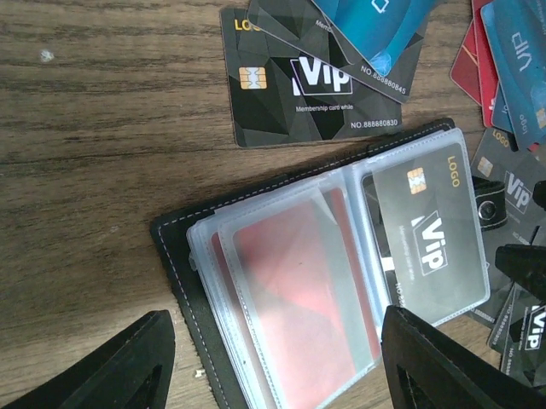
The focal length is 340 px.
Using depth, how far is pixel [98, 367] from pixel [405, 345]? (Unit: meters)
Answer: 0.066
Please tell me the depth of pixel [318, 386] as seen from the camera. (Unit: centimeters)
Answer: 14.2
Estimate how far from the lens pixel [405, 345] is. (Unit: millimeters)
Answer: 79
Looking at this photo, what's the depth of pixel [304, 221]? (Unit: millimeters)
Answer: 134
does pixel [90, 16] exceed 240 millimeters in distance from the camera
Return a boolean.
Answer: False
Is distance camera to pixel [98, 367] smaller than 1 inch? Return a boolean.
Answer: False
